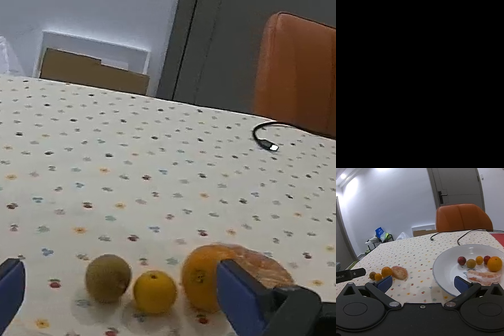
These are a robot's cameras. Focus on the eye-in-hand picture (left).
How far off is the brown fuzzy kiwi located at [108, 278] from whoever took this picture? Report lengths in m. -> 0.225m
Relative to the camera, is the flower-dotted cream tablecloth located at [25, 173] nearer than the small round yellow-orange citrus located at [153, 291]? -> no
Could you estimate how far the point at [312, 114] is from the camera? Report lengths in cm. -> 74.0cm
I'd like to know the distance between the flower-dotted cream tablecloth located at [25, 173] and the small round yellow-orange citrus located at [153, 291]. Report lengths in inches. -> 6.4in
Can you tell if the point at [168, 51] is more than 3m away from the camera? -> no
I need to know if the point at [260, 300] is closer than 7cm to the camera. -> no
